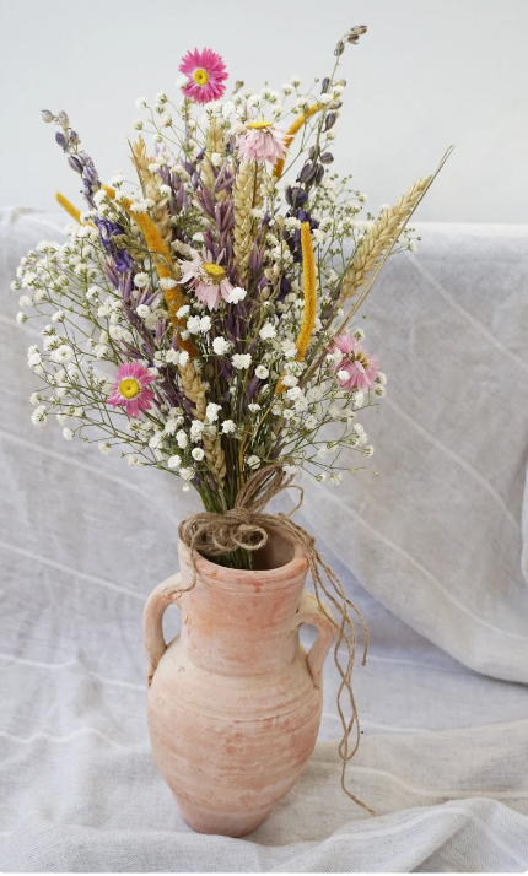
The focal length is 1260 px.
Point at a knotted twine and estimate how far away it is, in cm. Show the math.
Location: (253, 539)
Endpoints: (238, 492), (373, 814)
Apparent span = √((373 − 238)² + (814 − 492)²) = 349 px
Actual span ≈ 28.1 cm
Distance from the camera = focal length × actual span / apparent span = 1260 × 28.1 / 349 = 101.4 cm
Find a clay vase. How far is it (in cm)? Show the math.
Location: (235, 685)
Endpoints: (220, 832), (271, 530)
Apparent span = √((271 − 220)² + (832 − 530)²) = 306 px
Actual span ≈ 24.6 cm
Distance from the camera = focal length × actual span / apparent span = 1260 × 24.6 / 306 = 101.3 cm
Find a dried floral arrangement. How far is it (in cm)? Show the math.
Location: (216, 288)
Endpoints: (224, 561), (349, 31)
Apparent span = √((349 − 224)² + (561 − 31)²) = 545 px
Actual span ≈ 41.0 cm
Distance from the camera = focal length × actual span / apparent span = 1260 × 41.0 / 545 = 94.8 cm
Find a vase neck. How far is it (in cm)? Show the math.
Location: (241, 616)
Endpoints: (182, 622), (296, 610)
Apparent span = √((296 − 182)² + (622 − 610)²) = 115 px
Actual span ≈ 9.1 cm
Distance from the camera = focal length × actual span / apparent span = 1260 × 9.1 / 115 = 99.7 cm
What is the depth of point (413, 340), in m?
1.312
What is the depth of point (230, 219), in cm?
90.1
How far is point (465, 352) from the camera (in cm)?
132.8
